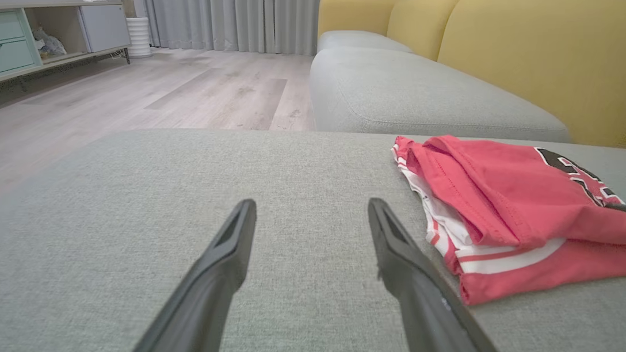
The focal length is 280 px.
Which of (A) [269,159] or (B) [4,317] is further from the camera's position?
(A) [269,159]

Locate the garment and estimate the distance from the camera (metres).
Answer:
(506, 196), 0.221 metres

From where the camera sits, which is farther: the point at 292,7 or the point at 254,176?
the point at 292,7

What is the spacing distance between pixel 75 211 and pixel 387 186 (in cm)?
28.3

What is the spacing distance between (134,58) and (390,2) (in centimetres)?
243.9

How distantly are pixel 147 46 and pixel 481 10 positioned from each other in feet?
9.494

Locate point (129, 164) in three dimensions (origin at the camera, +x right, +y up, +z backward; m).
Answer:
(-0.203, 0.013, -0.307)

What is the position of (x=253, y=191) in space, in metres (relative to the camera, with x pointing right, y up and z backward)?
(-0.055, -0.014, -0.261)

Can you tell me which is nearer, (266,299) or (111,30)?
(266,299)

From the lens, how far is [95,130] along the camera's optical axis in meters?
1.251

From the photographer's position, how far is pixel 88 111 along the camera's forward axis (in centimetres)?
145.5

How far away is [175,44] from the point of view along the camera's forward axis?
3.351 m

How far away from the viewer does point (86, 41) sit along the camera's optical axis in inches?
77.69

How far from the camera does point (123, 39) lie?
234.1 cm

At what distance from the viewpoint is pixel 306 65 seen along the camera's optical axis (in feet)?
9.405

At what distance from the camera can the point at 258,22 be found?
326.9 centimetres

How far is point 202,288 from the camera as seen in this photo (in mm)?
67

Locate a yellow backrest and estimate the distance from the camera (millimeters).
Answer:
(564, 51), 734 millimeters

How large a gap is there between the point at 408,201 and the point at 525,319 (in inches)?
4.66
